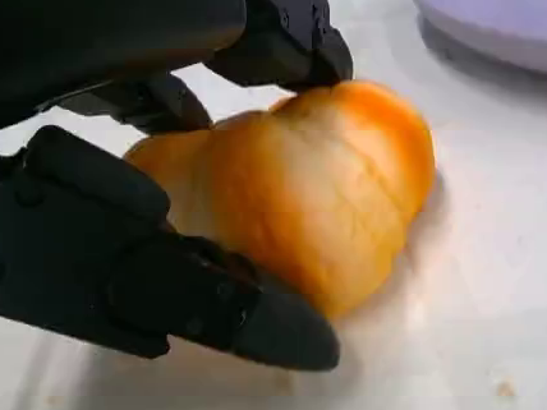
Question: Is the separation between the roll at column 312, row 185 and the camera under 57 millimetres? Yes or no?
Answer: no

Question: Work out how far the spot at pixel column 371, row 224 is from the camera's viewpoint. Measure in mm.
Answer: 129 millimetres

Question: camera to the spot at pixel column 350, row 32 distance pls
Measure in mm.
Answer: 272 millimetres

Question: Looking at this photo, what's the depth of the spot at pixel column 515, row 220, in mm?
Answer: 157 millimetres

